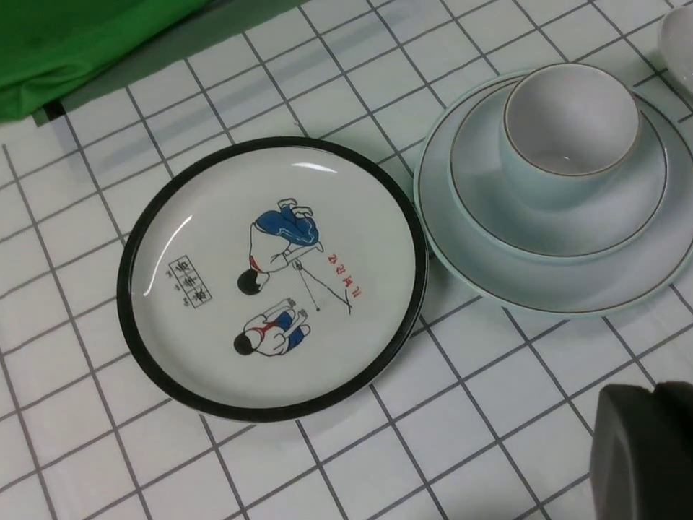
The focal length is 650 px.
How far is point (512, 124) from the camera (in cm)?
36.3
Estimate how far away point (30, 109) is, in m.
0.474
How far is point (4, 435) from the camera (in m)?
0.386
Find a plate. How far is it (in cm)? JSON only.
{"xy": [273, 271], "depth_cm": 41.5}
